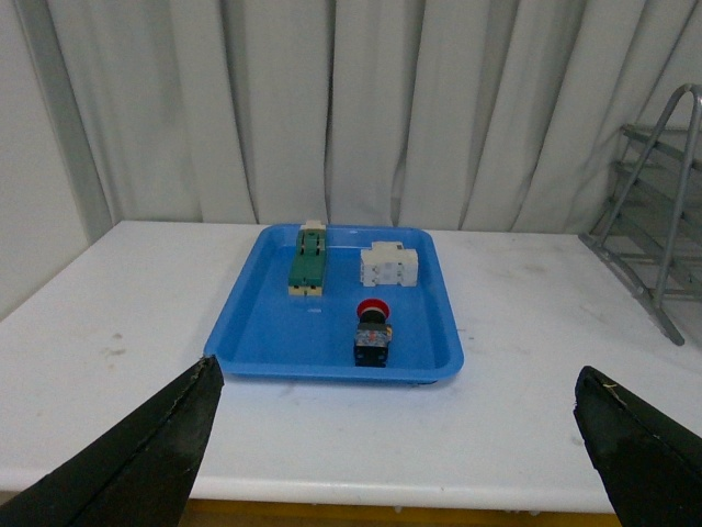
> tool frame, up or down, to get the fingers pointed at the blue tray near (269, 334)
Move down.
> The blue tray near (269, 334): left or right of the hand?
Left, that's it.
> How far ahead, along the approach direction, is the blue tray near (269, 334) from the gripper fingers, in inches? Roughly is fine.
13 in along the approach axis.
